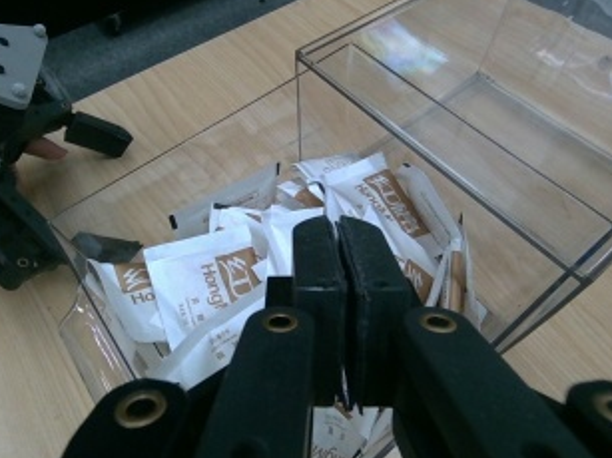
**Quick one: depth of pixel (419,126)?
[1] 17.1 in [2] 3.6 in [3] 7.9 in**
3

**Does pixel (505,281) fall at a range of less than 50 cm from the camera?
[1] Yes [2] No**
1

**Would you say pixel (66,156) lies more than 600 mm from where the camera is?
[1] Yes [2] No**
2

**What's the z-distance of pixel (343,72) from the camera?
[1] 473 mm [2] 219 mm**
2

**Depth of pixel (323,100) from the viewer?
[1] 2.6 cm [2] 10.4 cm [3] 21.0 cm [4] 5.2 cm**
3

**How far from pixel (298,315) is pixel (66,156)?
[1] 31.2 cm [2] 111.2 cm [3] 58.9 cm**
1

